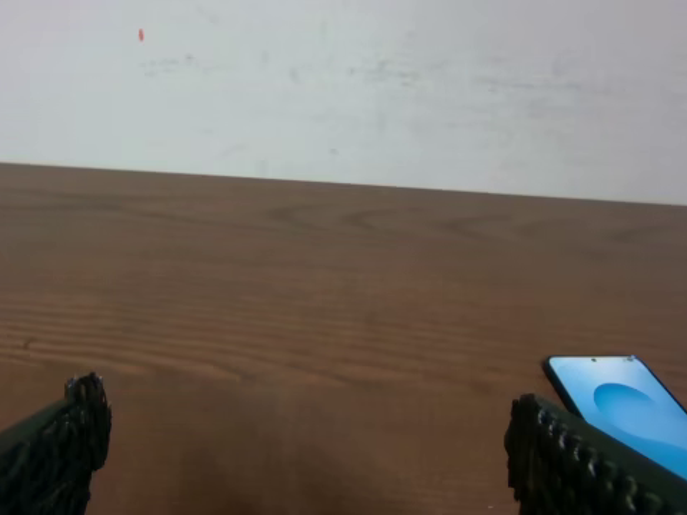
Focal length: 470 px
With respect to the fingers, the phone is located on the right.
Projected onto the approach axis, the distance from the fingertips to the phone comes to 18.0 cm.
